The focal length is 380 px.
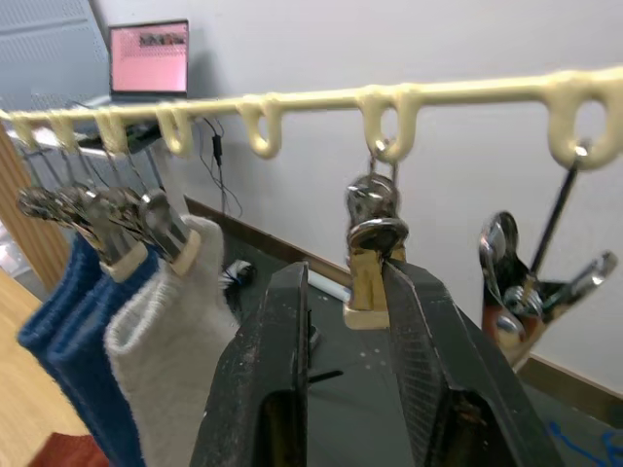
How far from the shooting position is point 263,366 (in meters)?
0.063

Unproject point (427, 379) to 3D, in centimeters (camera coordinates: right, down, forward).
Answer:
(2.0, 2.6, 6.5)

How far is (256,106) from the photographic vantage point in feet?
0.344

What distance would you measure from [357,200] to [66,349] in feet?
0.430

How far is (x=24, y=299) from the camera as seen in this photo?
44.7cm

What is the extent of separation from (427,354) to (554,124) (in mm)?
70

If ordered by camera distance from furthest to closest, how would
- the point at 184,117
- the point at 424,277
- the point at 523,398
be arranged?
the point at 184,117, the point at 424,277, the point at 523,398

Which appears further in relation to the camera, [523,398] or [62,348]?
[62,348]

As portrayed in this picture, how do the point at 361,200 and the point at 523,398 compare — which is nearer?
the point at 523,398

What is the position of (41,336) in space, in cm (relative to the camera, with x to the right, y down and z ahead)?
(-11.7, 4.6, 16.3)

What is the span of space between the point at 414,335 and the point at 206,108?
0.292 ft

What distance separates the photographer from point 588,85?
8.8 centimetres

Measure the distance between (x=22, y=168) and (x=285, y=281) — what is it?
37.2 centimetres

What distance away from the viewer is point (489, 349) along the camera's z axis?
0.068 metres

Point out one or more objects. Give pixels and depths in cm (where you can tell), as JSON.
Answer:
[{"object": "laptop screen", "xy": [148, 55]}, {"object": "clip", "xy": [369, 255], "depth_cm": 10.8}]

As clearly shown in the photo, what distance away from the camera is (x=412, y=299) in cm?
7.8

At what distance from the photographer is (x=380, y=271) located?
4.24 inches

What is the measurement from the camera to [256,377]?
0.203 ft
